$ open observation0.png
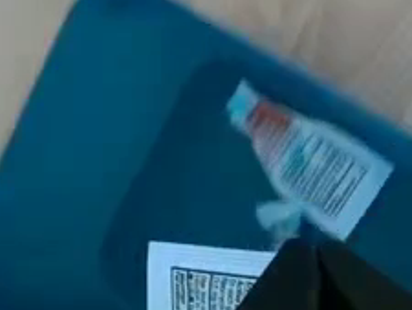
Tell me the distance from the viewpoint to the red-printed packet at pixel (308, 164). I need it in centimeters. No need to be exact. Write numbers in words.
Twenty-one centimetres.
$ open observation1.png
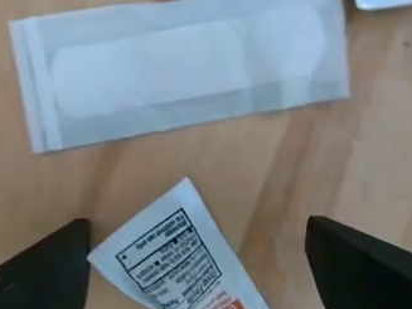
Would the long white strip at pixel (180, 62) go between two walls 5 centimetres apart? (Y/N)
Y.
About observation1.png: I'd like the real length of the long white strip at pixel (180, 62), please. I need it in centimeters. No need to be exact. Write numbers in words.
Nine centimetres.
